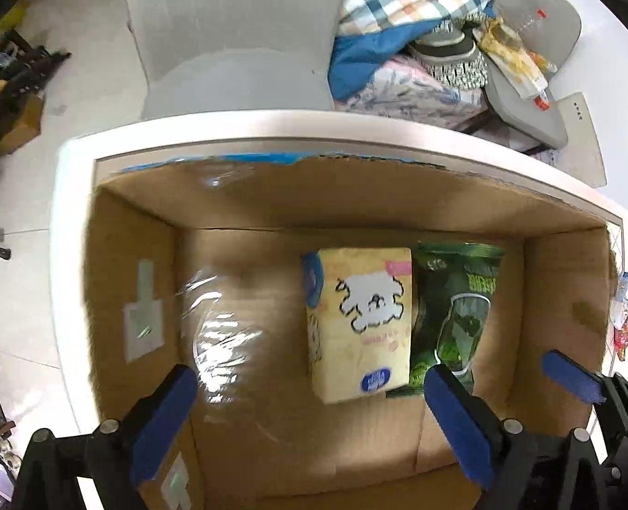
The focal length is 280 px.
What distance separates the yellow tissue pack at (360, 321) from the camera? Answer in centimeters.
Somewhere near 15.5 centimeters.
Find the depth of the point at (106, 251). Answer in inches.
3.8 inches.
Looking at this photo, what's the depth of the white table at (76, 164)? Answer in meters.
Its depth is about 0.177 meters.
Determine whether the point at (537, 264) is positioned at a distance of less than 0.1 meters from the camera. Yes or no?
No.
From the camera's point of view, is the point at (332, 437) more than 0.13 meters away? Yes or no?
Yes.
